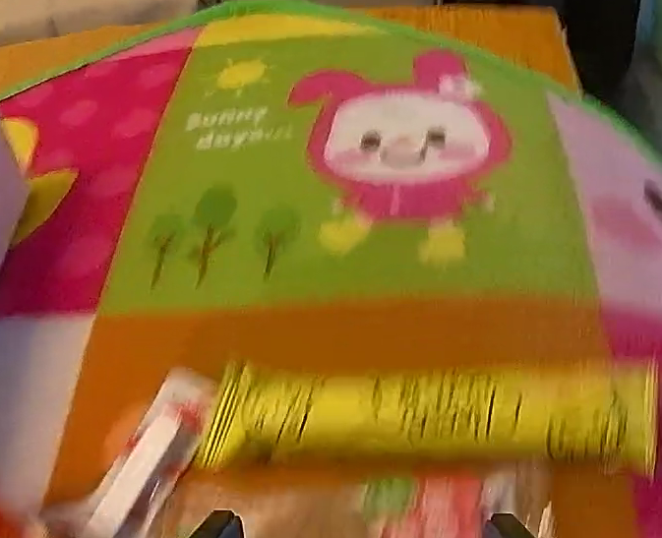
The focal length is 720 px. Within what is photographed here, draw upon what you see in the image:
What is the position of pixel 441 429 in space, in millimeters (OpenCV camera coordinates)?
(34, 50, 222)

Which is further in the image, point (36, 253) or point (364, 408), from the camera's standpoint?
point (36, 253)

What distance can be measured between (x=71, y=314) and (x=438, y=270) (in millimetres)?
146

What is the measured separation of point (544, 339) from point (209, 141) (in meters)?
0.183

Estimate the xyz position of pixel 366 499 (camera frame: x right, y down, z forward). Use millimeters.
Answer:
(10, 69, 212)

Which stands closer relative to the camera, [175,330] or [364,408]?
[364,408]

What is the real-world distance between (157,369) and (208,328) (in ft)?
0.079

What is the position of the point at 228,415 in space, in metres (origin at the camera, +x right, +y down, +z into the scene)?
(-0.034, 0.048, 0.239)

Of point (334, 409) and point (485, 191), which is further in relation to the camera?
point (485, 191)

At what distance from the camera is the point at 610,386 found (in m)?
0.230

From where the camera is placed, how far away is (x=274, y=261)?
0.283 m

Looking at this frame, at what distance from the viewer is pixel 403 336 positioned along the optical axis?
25.2 cm

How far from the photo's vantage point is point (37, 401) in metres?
0.258

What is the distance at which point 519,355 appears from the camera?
242 mm

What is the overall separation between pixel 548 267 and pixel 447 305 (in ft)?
0.143

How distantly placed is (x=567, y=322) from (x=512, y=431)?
5.3cm

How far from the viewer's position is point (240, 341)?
26.0 centimetres

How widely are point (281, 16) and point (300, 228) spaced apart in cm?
20.0

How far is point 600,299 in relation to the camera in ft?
0.848

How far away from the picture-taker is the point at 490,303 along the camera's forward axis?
10.18 inches

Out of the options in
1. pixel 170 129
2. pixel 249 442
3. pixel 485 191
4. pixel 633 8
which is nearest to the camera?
pixel 249 442

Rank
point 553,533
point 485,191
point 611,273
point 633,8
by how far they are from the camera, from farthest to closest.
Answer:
point 633,8, point 485,191, point 611,273, point 553,533

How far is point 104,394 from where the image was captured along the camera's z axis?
0.255 metres
